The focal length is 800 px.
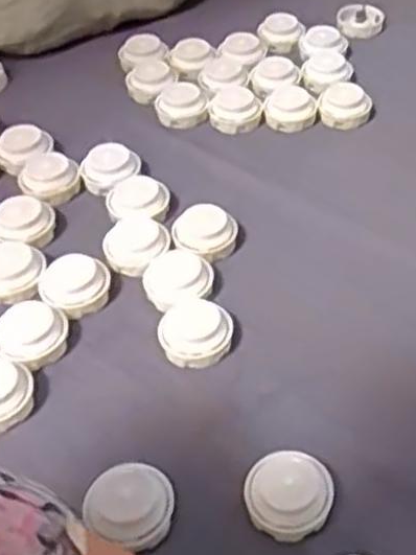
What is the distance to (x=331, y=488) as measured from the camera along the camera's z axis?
56.8 cm

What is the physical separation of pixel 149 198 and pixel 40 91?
10.01 inches

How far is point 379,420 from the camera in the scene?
623 millimetres

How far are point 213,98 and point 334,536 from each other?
0.501 meters

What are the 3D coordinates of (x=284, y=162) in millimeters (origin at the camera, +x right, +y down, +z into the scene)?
(82, -123, 847)

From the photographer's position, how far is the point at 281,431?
618 millimetres

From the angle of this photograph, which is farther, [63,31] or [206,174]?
[63,31]

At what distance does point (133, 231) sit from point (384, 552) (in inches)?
14.21

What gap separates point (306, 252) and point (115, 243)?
17.8 centimetres

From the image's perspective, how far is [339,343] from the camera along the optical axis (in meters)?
0.685

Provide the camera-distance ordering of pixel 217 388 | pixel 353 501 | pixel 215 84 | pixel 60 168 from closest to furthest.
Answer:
1. pixel 353 501
2. pixel 217 388
3. pixel 60 168
4. pixel 215 84

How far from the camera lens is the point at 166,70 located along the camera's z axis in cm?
91.8

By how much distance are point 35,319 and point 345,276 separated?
278mm

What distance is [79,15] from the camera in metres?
0.975

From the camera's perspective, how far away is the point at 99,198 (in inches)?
31.51

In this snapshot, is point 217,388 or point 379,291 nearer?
point 217,388

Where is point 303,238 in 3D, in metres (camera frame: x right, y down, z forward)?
(0.092, -0.037, 0.769)

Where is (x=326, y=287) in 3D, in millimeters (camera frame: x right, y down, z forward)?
(109, 9, 733)

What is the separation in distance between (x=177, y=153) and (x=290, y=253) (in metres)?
0.183

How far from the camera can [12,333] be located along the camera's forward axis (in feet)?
2.242

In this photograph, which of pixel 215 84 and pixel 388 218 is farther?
pixel 215 84

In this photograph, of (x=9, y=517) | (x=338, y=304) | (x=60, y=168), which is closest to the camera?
(x=9, y=517)

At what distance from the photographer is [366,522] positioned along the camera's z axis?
0.565 metres
